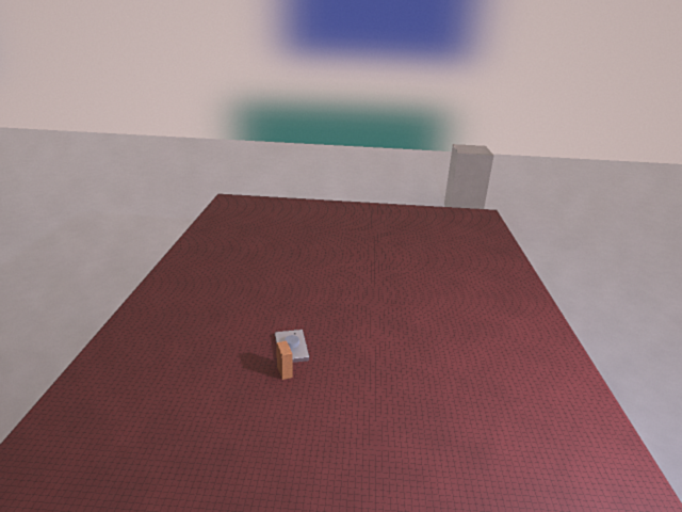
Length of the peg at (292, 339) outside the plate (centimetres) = 0.9
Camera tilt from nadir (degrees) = 63
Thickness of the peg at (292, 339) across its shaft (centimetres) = 2.6
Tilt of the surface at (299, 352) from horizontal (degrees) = 3
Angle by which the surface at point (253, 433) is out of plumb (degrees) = 90
